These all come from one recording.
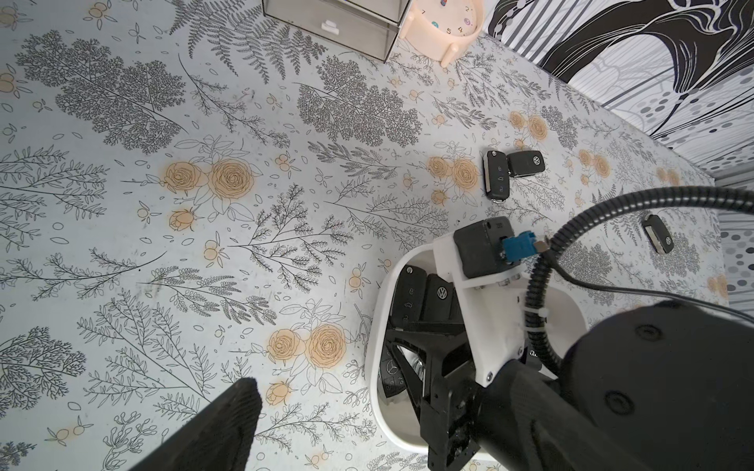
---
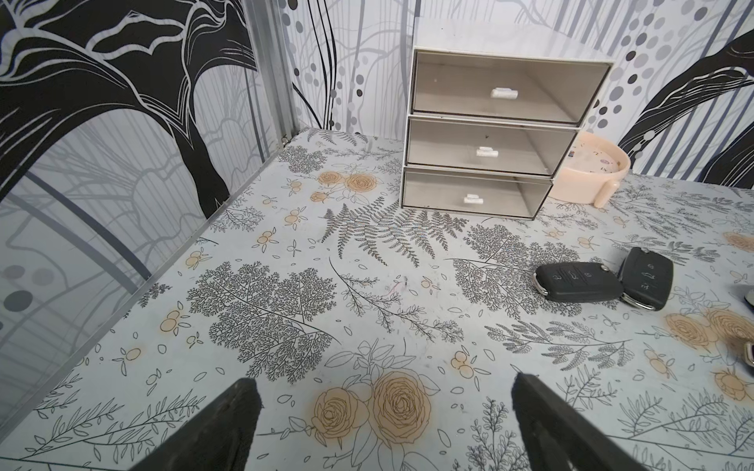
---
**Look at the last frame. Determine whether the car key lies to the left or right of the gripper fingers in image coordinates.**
Right

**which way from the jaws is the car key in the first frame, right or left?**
Right

